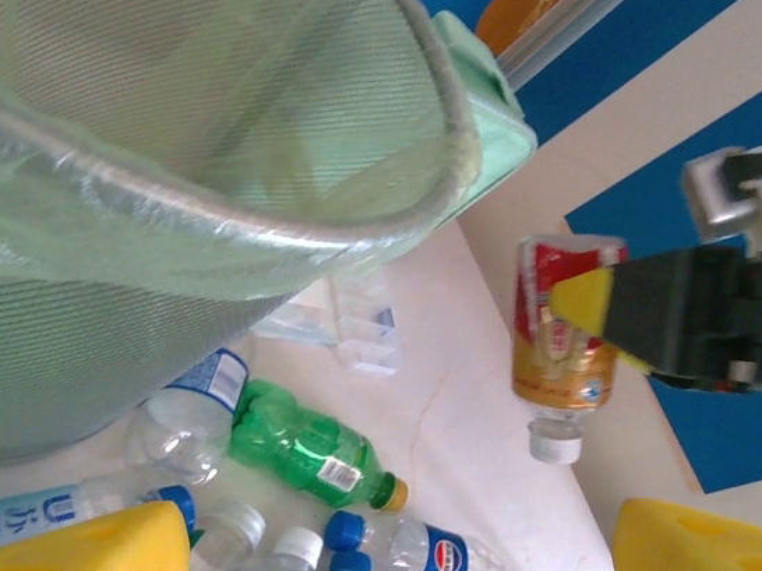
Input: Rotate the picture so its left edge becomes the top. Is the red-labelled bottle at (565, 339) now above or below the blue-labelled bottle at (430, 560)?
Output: below
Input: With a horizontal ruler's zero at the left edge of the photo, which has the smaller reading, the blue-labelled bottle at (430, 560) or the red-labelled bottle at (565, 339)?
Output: the blue-labelled bottle
